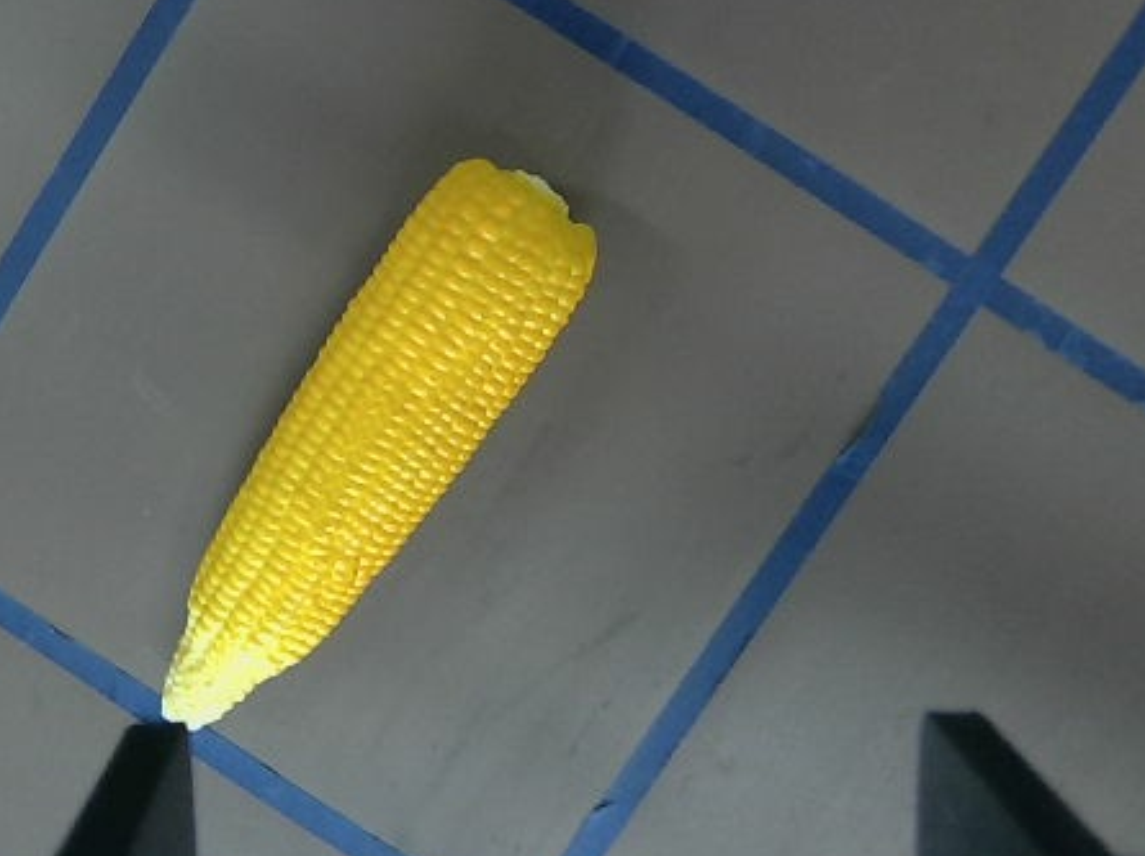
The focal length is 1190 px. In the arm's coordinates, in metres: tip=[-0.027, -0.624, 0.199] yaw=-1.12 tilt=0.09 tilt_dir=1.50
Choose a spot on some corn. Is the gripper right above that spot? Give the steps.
Corn: pixel (477, 286)
Where the gripper would land: (546, 474)
Error right in the image ≈ -0.018 m
Error up in the image ≈ 0.057 m
Image right, in the arm's axes = (cos(yaw), sin(yaw)) = (cos(-1.12), sin(-1.12)) = (0.436, -0.900)
Image up, in the arm's axes = (-sin(yaw), cos(yaw)) = (0.900, 0.436)
Move = error right × image right + error up × image up = -0.018 × (0.436, -0.900) + 0.057 × (0.900, 0.436) = (0.043, 0.041) m
New position = tip + move = (-0.027, -0.624) + (0.043, 0.041) = (0.016, -0.583) m
Length of the move = √(0.043² + 0.041²) = 0.059 m
Lined up (within 0.02 m)? 0.059 ≥ 0.02, so no
